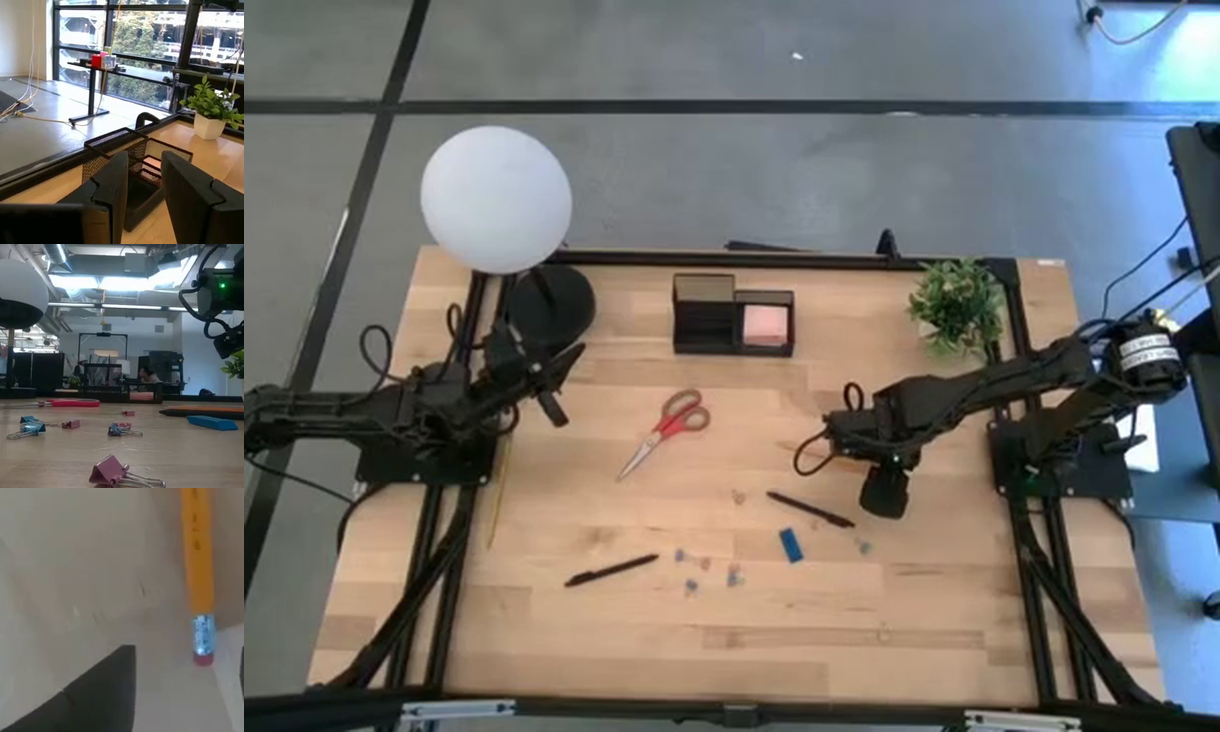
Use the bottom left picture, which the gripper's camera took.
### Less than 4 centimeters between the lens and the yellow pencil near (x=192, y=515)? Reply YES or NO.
NO.

